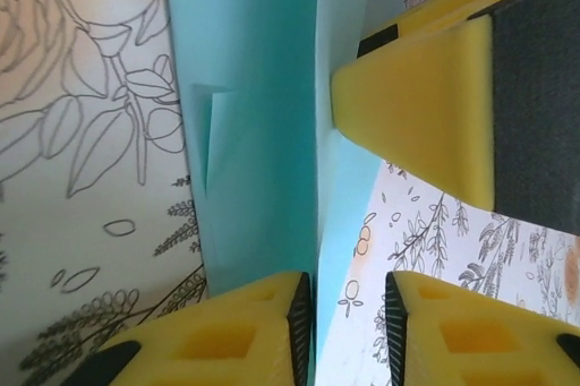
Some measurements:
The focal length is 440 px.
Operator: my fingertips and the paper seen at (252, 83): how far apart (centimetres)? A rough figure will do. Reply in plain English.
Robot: Distance from the fingertips to the paper seen at (252, 83): 5 cm.
